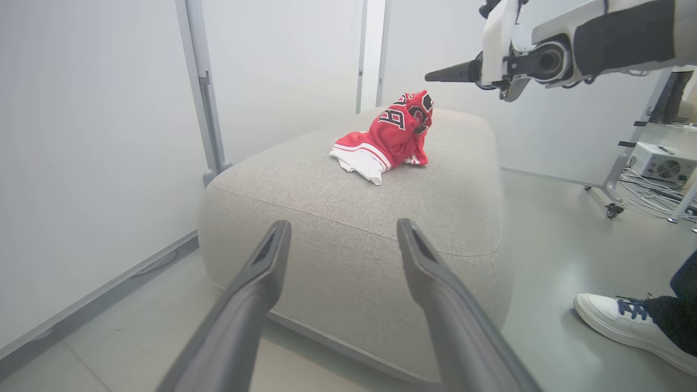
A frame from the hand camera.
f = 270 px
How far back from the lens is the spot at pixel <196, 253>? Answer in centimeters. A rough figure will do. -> 76 centimeters
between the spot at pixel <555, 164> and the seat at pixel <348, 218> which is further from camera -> the spot at pixel <555, 164>
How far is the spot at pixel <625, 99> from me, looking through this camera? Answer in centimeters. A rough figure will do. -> 93 centimeters
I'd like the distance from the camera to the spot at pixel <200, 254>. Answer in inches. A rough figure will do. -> 30 inches
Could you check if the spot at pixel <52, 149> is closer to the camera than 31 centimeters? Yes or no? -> no
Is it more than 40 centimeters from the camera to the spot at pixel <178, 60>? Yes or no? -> yes
